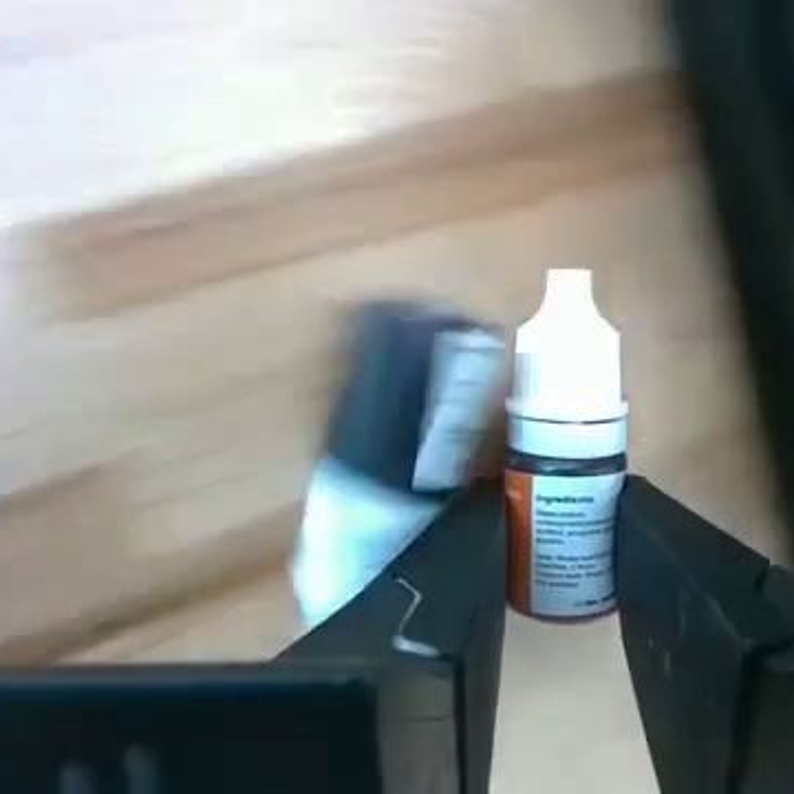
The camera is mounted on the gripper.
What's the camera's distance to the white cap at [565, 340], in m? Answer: The depth is 0.096 m.
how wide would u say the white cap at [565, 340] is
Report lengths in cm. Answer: 1.4 cm
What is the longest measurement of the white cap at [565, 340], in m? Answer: I make the white cap at [565, 340] about 0.021 m.
